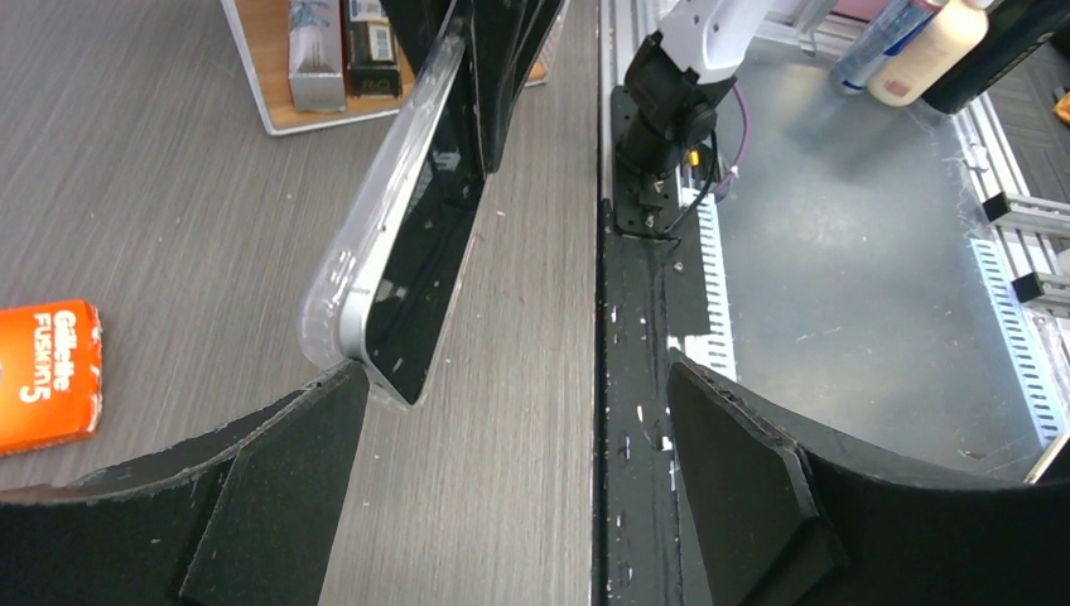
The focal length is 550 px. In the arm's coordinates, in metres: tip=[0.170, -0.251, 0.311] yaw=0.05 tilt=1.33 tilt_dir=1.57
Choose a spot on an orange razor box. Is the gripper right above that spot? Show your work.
Orange razor box: at (49, 333)
Going straight down, the gripper lands at: (457, 499)
Gap right in the image ≈ -0.296 m
Gap up in the image ≈ 0.102 m
Image right, in the arm's axes = (cos(yaw), sin(yaw)) = (cos(0.05), sin(0.05)) = (0.999, 0.050)
Image up, in the arm's axes = (-sin(yaw), cos(yaw)) = (-0.050, 0.999)
Move = gap right × image right + gap up × image up = -0.296 × (0.999, 0.050) + 0.102 × (-0.050, 0.999) = (-0.301, 0.087) m
Target = tip + move = (0.170, -0.251) + (-0.301, 0.087) = (-0.131, -0.164) m
Length of the move = √((-0.301)² + 0.087²) = 0.313 m
Lined up (within 0.02 m)? 0.313 ≥ 0.02, so no
